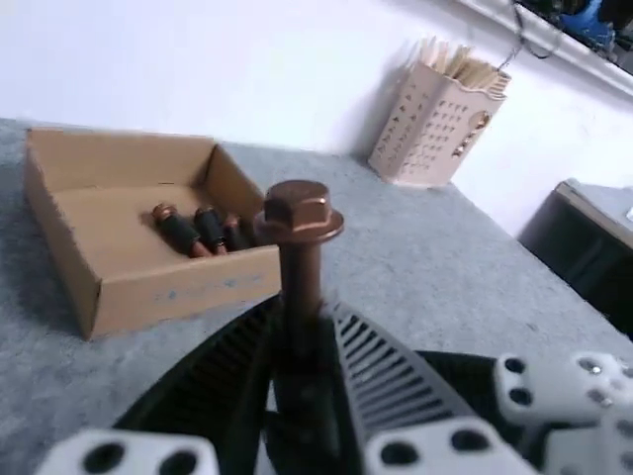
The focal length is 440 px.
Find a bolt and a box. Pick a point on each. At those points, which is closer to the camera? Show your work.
Bolt: pixel (298, 220), depth: about 9.6 cm
Box: pixel (95, 185), depth: about 36.9 cm
Comparison: 9.6 < 36.9
Answer: bolt
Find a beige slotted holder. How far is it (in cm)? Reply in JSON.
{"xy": [438, 119], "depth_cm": 59.3}
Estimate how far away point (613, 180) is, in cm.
119.9
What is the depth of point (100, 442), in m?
0.072
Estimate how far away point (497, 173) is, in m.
0.880
